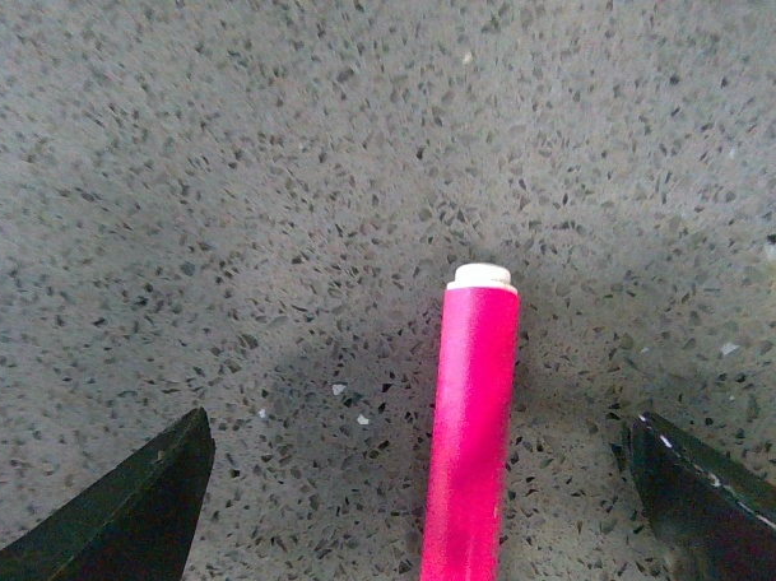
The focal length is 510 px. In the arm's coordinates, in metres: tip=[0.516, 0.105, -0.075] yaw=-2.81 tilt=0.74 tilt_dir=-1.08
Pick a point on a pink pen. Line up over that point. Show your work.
Pink pen: pixel (467, 440)
Where the gripper would land: (411, 425)
Gap right in the picture ~ 0.011 m
Gap up in the picture ~ -0.002 m
Picture right, in the arm's axes = (cos(yaw), sin(yaw)) = (cos(-2.81), sin(-2.81)) = (-0.946, -0.326)
Picture up, in the arm's axes = (-sin(yaw), cos(yaw)) = (0.326, -0.946)
Move = gap right * picture right + gap up * picture up = 0.011 * (-0.946, -0.326) + (-0.002) * (0.326, -0.946) = (-0.011, -0.002) m
Goal = tip + move = (0.516, 0.105) + (-0.011, -0.002) = (0.505, 0.103) m
Length of the move = sqrt((-0.011)**2 + (-0.002)**2) = 0.011 m
Lined up to begin with (within 0.02 m)? 0.011 < 0.02, so yes
